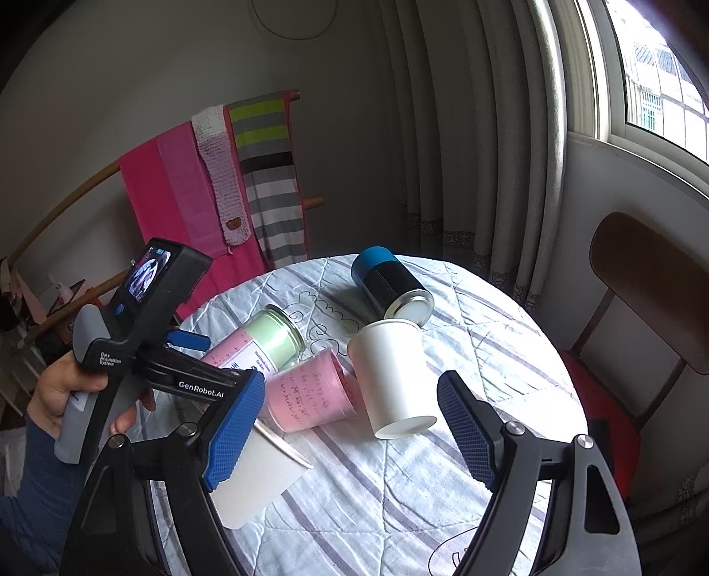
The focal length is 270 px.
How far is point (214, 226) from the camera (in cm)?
93.2
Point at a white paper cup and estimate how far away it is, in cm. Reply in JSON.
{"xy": [387, 356], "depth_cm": 21.4}
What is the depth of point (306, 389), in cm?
21.3
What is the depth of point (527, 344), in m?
0.26
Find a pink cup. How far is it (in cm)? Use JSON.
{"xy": [304, 397], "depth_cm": 21.1}
